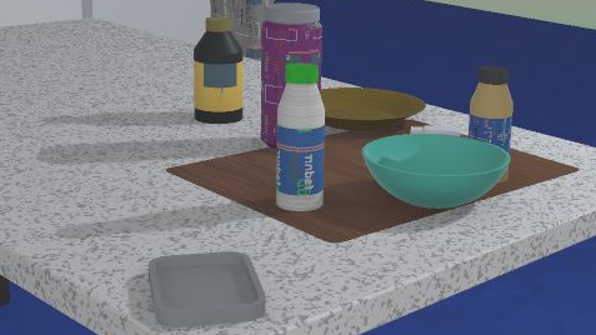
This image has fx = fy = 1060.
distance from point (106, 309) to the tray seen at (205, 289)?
approximately 7.2 centimetres
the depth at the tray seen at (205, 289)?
approximately 80.6 centimetres
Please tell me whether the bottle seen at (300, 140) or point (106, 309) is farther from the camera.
the bottle seen at (300, 140)
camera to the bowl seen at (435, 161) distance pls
approximately 106.9 centimetres
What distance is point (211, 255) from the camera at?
approximately 84.9 centimetres
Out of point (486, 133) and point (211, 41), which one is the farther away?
point (211, 41)
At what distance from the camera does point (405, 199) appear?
approximately 98.3 centimetres
